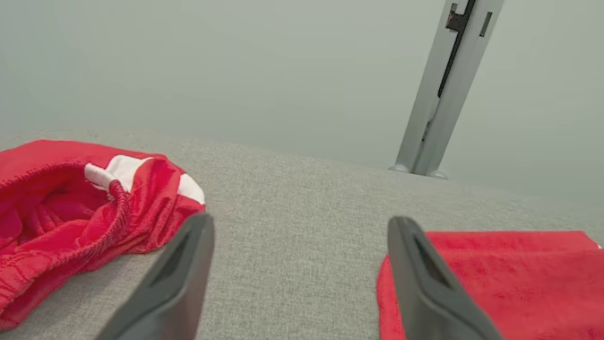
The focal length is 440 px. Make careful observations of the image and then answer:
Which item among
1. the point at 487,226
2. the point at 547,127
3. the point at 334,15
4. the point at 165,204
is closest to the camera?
the point at 165,204

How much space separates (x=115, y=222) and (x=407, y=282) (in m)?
0.188

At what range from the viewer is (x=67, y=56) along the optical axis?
681 millimetres

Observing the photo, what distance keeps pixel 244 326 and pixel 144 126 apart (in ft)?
1.898

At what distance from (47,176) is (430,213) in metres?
0.281

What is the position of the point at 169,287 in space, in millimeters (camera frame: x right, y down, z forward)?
(-25, 22, 79)

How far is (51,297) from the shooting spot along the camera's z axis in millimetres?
220

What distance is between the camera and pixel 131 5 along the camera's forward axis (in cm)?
64.7

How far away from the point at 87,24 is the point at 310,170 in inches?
18.73

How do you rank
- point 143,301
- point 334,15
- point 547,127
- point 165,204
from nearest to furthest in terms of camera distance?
point 143,301, point 165,204, point 334,15, point 547,127

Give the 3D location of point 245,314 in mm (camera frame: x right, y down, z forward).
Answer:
(-30, 78, 230)

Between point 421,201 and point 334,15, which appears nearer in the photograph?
point 421,201

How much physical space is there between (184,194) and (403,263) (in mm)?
232

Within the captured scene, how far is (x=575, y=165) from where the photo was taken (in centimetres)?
74.5

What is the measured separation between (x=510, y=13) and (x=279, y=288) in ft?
1.897

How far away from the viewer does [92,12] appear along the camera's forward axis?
651 mm

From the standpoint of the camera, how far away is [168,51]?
67.5 cm

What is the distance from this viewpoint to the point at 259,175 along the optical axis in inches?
14.65

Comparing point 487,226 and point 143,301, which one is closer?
point 143,301

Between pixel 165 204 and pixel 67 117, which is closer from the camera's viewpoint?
pixel 165 204

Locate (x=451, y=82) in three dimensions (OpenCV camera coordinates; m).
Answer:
(0.230, -0.133, 0.693)

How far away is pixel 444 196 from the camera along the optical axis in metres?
0.395

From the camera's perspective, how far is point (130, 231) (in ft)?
0.819
